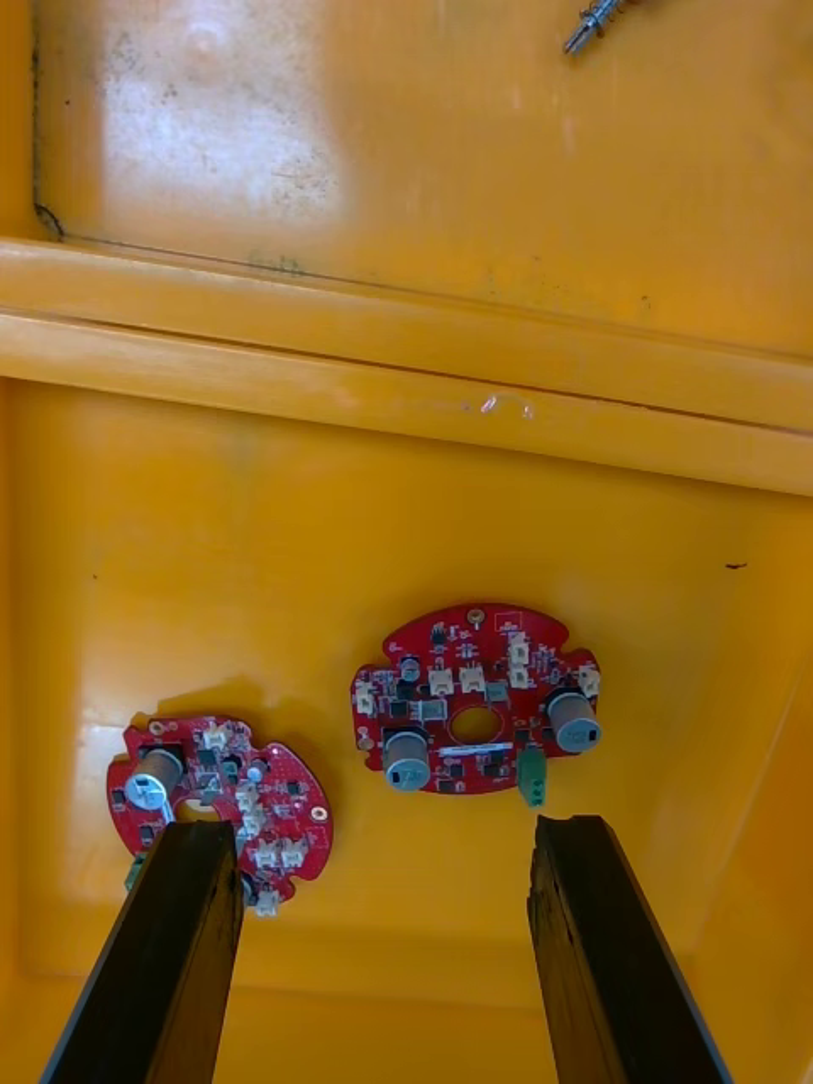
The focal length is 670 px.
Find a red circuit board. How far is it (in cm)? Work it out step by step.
Pixel: (512, 664)
Endpoints: (351, 698), (597, 698)
Size in the image = 597 - 351 = 246 px
Actual size ≈ 9.0 cm
Depth = focal length * actual size / size in the image = 670 * 9.0 / 246 = 24.5 cm
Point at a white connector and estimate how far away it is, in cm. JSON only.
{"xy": [470, 680], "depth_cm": 24.1}
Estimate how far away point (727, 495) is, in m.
0.237
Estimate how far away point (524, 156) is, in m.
0.203
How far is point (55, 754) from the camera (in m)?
0.262
